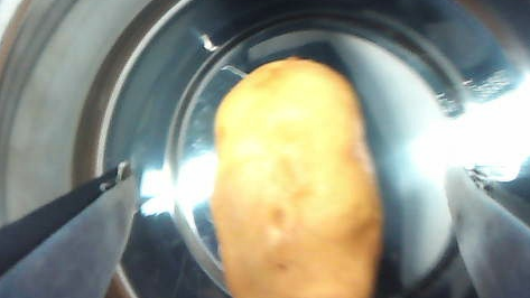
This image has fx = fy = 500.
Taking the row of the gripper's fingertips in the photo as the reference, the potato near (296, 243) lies below it.
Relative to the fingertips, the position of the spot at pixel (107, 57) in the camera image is higher.
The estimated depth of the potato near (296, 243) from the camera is 10 cm.
